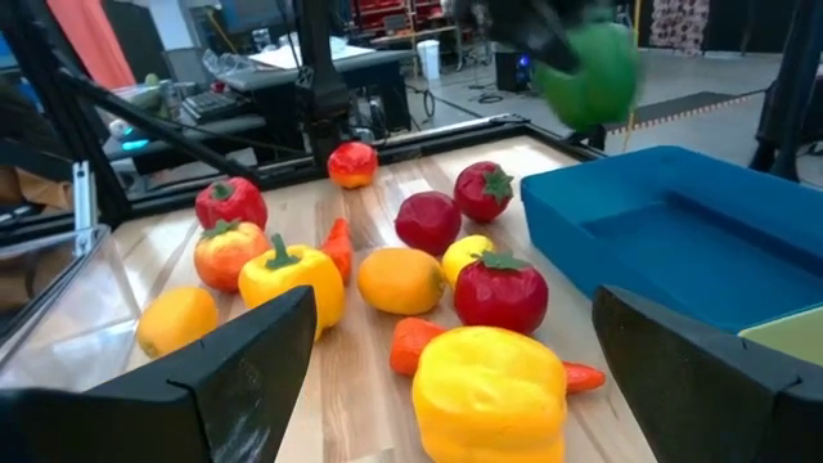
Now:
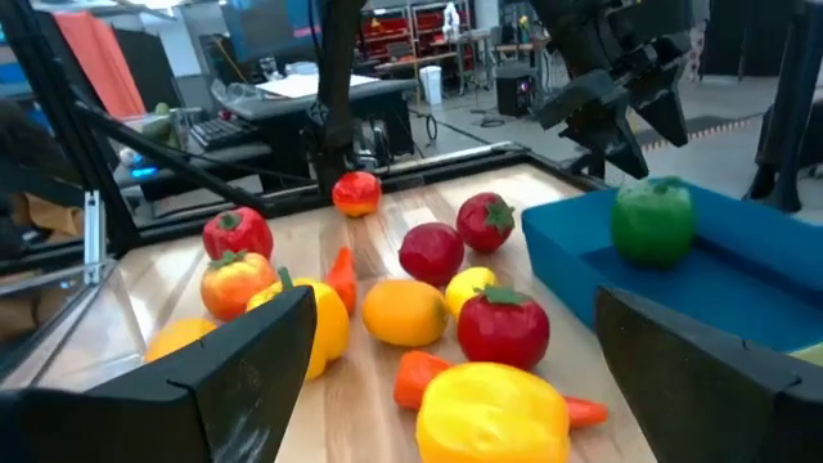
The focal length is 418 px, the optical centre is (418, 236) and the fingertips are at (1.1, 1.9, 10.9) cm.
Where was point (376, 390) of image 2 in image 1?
[371, 356]
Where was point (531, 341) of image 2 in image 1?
[529, 306]
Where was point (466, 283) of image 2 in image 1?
[463, 250]
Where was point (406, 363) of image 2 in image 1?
[402, 329]
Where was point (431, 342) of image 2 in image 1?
[427, 311]
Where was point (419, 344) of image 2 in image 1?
[415, 312]
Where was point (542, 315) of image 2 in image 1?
[540, 281]
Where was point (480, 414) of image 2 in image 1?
[475, 375]
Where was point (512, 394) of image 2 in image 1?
[508, 356]
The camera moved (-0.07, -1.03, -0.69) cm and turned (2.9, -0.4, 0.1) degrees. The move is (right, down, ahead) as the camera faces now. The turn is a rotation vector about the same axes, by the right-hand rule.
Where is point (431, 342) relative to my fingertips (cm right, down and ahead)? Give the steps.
Same point in image 1: (427, 311)
Lens distortion: small
With the camera's turn undone = (427, 311) rotated by (-2.9, 0.4, -0.1) degrees = (430, 333)
Shift in y = 333 - 342 = -9 px, too small to triangulate
Depth ≈ 36.1 cm
Right of the camera = (x - centre x) · depth / focal length = (431 - 418) · 36.1 / 418 = 1.1 cm
Down from the camera = (y - centre y) · depth / focal length = (342 - 236) · 36.1 / 418 = 9.2 cm
From the fingertips = (right, down, depth) - fingertips = (1.1, 9.2, 36.1) - (1.1, 1.9, 10.9) = (0.0, 7.3, 25.2) cm
Between the fingers? no
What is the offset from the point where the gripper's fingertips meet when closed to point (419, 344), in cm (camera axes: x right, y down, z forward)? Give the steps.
Same point in image 1: (415, 312)
Lens distortion: small
With the camera's turn undone = (415, 312) rotated by (-2.9, 0.4, -0.1) degrees = (418, 334)
Shift in y = 334 - 344 = -10 px
Pixels from centre = 334 - 236 = 98 px
Depth = (focal length · move down - pixels from centre · move ahead) / shift = (418 · (-1.03) - 98 · (-0.69)) / (-10) = (-430.54 - (-67.62)) / (-10) = -362.92 / (-10) = 36.3 cm
Right of the camera = (x - centre x) · depth / focal length = (419 - 418) · 36.3 / 418 = 0.1 cm
Down from the camera = (y - centre y) · depth / focal length = (344 - 236) · 36.3 / 418 = 9.4 cm
From the fingertips = (right, down, depth) - fingertips = (0.1, 9.4, 36.3) - (1.1, 1.9, 10.9) = (-1.0, 7.5, 25.4) cm
Between the fingers? no
